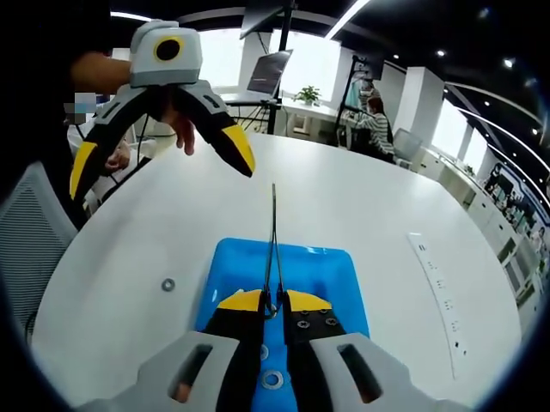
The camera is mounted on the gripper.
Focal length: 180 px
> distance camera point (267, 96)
65.3 centimetres
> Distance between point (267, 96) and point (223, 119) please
64.3 centimetres
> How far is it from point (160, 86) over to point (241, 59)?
418.3 centimetres
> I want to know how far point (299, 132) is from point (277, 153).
280.7 centimetres
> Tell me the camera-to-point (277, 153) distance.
48.1 centimetres
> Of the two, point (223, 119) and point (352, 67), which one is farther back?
point (352, 67)
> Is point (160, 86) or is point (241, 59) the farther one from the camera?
point (241, 59)
